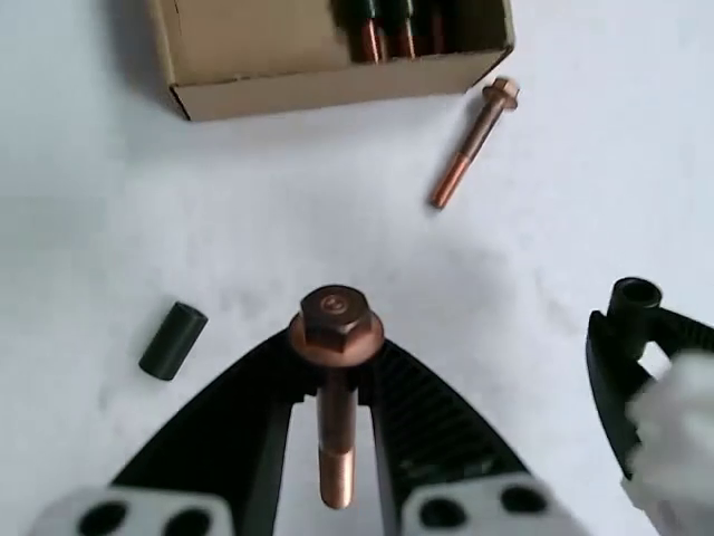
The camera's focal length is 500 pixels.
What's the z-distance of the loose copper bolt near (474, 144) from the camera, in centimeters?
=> 26.5 cm
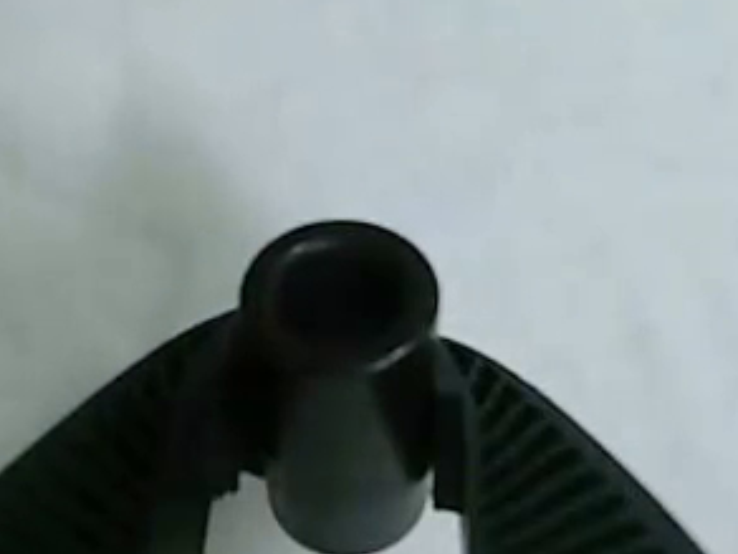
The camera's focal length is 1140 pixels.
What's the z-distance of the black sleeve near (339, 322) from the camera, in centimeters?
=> 11.9 cm
